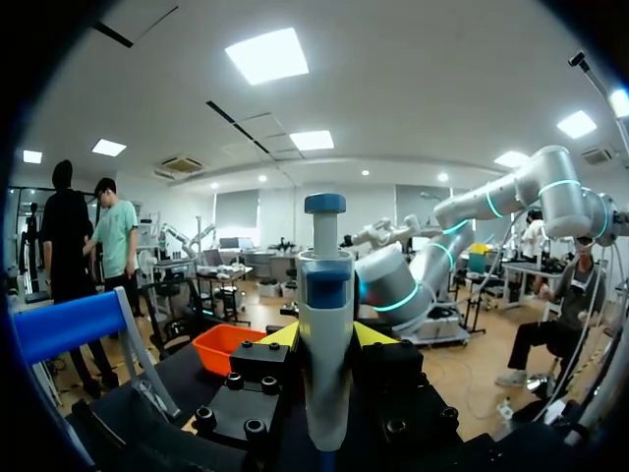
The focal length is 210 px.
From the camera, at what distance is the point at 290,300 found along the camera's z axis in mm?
3579

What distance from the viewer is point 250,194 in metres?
5.44

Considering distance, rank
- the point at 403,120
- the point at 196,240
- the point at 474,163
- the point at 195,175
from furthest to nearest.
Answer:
the point at 195,175 > the point at 474,163 > the point at 196,240 > the point at 403,120

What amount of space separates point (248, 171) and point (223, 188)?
1.58m

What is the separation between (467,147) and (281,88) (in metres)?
3.01

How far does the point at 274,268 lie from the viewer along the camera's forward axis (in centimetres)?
414.5

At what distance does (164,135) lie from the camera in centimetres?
197.8

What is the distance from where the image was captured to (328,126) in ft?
8.32

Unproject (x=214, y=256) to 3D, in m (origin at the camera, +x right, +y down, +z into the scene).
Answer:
(-1.264, 0.116, 2.173)

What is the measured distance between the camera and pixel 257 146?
9.850 ft

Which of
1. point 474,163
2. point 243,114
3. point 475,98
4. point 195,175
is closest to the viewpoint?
point 475,98

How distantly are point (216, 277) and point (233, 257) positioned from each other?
3.99 meters

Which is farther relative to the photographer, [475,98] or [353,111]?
[353,111]

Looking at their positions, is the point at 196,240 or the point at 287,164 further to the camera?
the point at 287,164

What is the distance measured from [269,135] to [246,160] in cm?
116.3

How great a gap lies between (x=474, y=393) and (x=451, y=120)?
9.780ft

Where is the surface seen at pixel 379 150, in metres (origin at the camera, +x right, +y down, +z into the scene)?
(0.980, -1.683, 3.334)

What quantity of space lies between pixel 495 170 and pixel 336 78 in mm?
4033

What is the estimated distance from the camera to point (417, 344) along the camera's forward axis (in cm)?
177.0

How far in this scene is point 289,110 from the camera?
2.10 meters

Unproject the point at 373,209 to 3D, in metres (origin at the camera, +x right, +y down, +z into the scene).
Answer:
(1.255, -0.916, 5.142)

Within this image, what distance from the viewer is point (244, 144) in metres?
2.86
